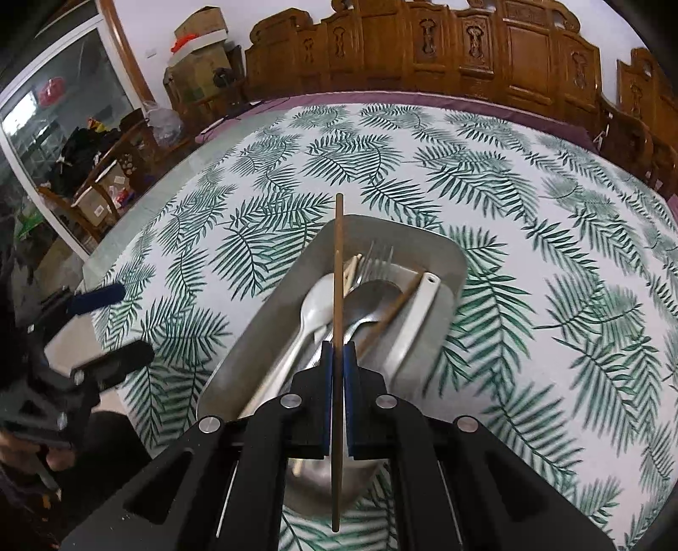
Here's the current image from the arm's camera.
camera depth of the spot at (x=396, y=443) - 6.2 cm
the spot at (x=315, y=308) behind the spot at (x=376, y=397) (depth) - 12.8 cm
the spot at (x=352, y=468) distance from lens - 14.8 cm
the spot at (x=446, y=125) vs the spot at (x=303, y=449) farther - The spot at (x=446, y=125)
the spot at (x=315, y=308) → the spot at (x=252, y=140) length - 57.1 cm
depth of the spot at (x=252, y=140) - 57.4 cm
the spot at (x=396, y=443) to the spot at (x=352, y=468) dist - 12.0 cm
